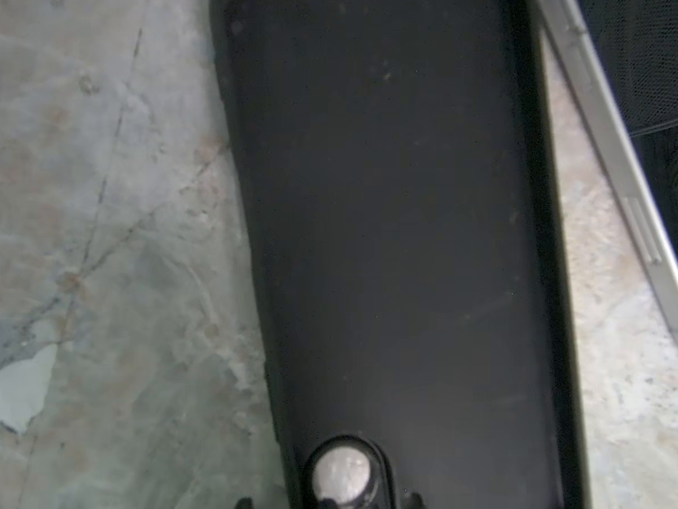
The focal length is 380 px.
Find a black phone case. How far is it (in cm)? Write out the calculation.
Pixel: (380, 74)
Edges: (256, 296), (563, 257)
Apparent span = √((563 − 256)² + (296 − 257)²) = 309 px
Real span ≈ 8.1 cm
Distance from the camera = focal length × real span / apparent span = 380 × 8.1 / 309 = 10.0 cm
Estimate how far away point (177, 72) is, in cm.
8.9
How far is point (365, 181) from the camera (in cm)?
9.4
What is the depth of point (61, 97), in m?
0.087
